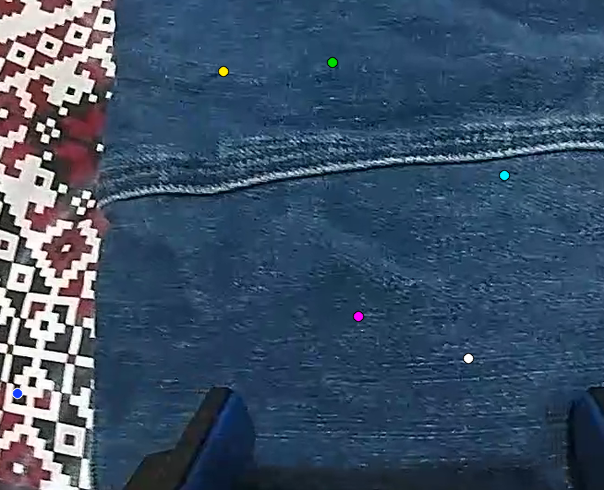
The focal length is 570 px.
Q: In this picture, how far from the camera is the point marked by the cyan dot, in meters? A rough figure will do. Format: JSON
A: {"answer_m": 0.14}
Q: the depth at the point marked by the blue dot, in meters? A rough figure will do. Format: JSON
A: {"answer_m": 0.17}
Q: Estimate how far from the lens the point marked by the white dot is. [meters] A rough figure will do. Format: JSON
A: {"answer_m": 0.12}
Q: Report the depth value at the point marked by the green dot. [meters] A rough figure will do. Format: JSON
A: {"answer_m": 0.17}
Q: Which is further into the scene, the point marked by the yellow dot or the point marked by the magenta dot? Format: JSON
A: {"answer": "point marked by the yellow dot"}
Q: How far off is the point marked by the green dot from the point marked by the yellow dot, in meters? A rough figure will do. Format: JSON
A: {"answer_m": 0.03}
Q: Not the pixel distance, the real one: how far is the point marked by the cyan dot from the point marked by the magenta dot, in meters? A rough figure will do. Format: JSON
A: {"answer_m": 0.05}
